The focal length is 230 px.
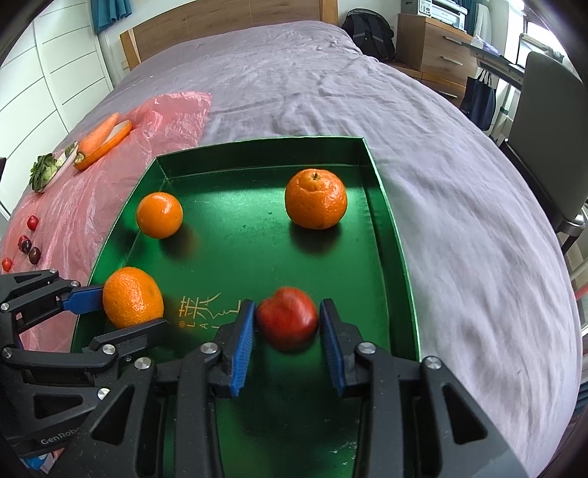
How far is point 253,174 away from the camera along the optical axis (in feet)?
0.690

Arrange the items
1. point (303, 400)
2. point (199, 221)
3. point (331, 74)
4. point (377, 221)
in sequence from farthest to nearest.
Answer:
point (331, 74) → point (199, 221) → point (377, 221) → point (303, 400)

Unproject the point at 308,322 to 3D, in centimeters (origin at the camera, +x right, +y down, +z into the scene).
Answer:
(1.0, 3.7, 10.5)

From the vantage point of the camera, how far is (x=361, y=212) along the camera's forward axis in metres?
0.171

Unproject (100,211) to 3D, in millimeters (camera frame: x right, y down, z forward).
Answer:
(-223, -41, 199)

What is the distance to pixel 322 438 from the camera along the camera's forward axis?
0.291ft

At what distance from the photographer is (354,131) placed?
0.237m

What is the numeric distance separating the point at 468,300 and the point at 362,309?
79 millimetres

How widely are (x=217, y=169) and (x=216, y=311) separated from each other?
148 mm

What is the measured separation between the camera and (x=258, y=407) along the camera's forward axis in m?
0.102

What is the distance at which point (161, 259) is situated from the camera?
0.164 m

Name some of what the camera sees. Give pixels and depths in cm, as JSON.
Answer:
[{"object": "red apple", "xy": [287, 318], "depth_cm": 10.5}]

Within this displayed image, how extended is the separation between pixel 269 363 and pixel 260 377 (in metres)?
0.010

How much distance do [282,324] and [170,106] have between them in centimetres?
41.5

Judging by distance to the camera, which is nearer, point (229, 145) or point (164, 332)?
point (164, 332)

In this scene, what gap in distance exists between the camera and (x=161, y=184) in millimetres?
217

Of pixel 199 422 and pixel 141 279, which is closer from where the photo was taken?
pixel 199 422

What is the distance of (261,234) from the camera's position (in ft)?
0.551
